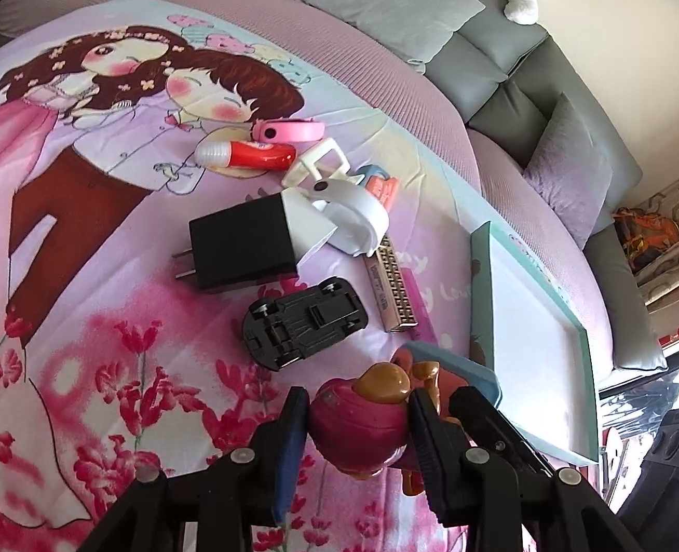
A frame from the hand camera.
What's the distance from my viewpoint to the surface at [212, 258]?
14.7 centimeters

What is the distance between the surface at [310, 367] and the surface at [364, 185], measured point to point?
15.9 centimeters

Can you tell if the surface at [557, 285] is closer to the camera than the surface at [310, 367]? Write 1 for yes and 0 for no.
0

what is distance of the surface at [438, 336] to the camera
24.6 centimeters

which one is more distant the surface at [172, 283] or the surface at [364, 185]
the surface at [364, 185]

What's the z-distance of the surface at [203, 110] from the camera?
22.5 centimeters

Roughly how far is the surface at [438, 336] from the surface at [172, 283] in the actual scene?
19.8 centimeters

